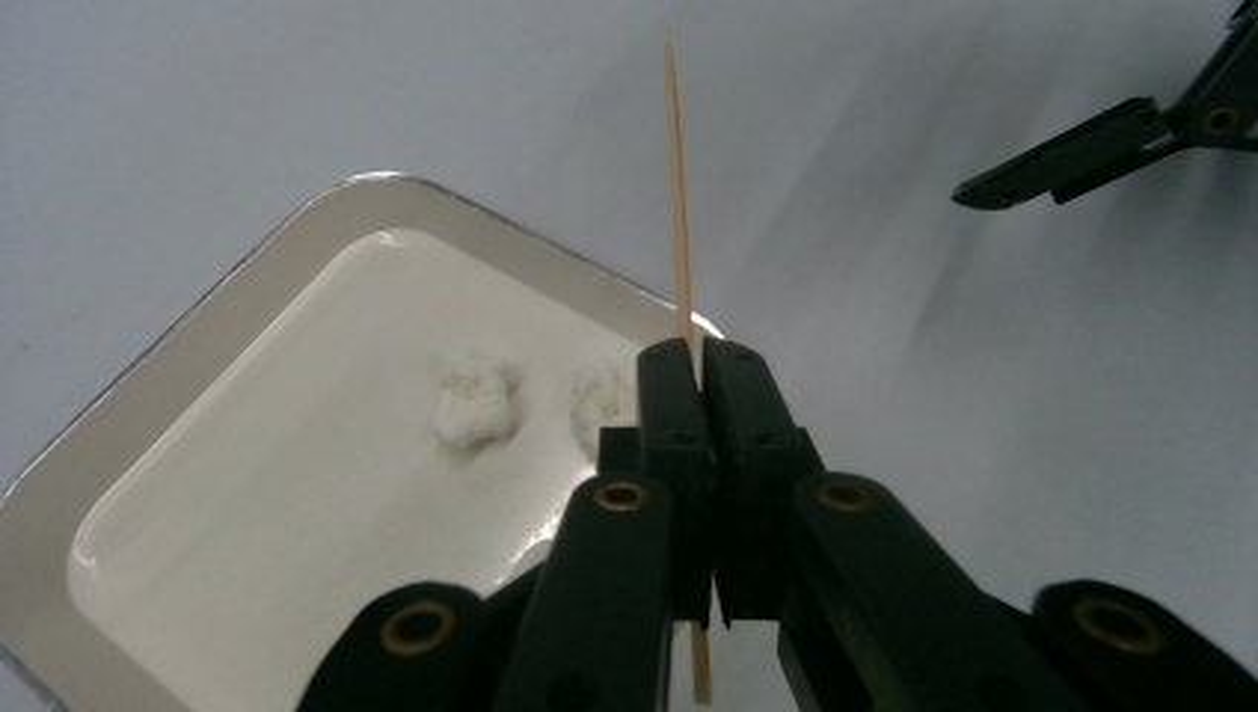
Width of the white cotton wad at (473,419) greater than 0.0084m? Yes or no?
yes
